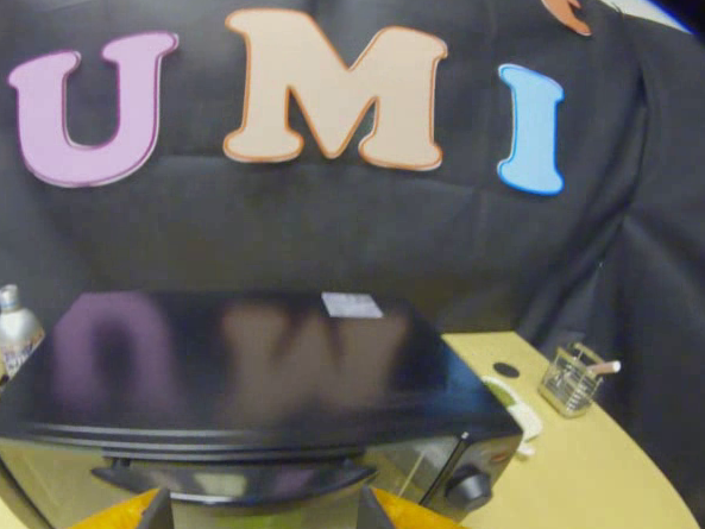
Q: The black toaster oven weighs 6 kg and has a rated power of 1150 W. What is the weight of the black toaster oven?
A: 6 kg
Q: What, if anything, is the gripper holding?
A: The gripper does not appear to be holding anything.
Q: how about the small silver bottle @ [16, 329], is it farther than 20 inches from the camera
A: No.
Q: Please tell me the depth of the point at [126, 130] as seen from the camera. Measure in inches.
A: 19.8
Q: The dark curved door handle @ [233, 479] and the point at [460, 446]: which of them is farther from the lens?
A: point at [460, 446]
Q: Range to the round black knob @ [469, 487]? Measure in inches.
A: 7.9
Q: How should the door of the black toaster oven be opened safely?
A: It should be pulled gently by its handle, avoiding any surfaces that may be hot.
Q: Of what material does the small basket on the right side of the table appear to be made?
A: Metal wire
